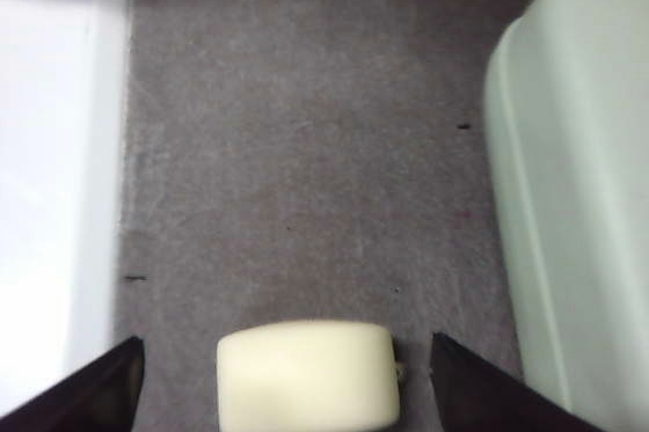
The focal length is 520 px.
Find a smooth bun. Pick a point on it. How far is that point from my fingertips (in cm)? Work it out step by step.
Where the fingertips would meet: at (291, 352), depth: about 12.3 cm
Smooth bun: at (307, 381), depth: about 16.2 cm
Ahead = object depth - fingertip depth = 16.2 - 12.3 = 3.9 cm
Right of the fingertips: about 0.5 cm
Down from the fingertips: about 1.8 cm
Distance = sqrt(ahead^2 + right^2 + down^2) = sqrt(3.9^2 + 0.5^2 + 1.8^2) = 4.3 cm
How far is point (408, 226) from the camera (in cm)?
21.8
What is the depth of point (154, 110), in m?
0.236
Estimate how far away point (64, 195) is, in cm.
22.3
